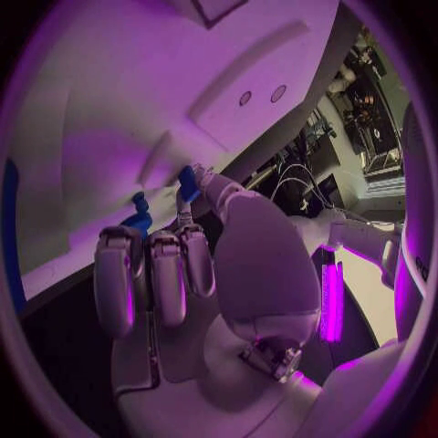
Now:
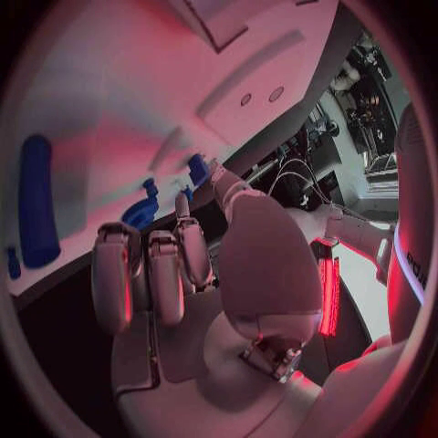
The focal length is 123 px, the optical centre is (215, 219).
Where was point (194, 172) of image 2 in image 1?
[189, 182]
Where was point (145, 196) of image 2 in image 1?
[135, 212]
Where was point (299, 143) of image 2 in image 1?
[298, 148]
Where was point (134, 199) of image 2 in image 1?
[123, 215]
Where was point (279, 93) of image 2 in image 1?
[281, 92]
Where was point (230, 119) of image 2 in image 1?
[227, 121]
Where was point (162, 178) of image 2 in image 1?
[153, 191]
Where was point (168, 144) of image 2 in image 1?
[156, 153]
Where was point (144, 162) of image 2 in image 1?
[130, 175]
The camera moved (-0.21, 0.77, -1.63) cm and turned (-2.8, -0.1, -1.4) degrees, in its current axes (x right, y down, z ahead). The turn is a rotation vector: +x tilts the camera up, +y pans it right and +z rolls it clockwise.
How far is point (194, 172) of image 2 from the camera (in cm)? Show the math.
In image 1: (189, 182)
Lens distortion: too large to triangulate
Depth ≈ 13.7 cm
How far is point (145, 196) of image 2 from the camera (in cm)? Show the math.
In image 1: (135, 212)
Lens distortion: too large to triangulate
Depth ≈ 15.7 cm
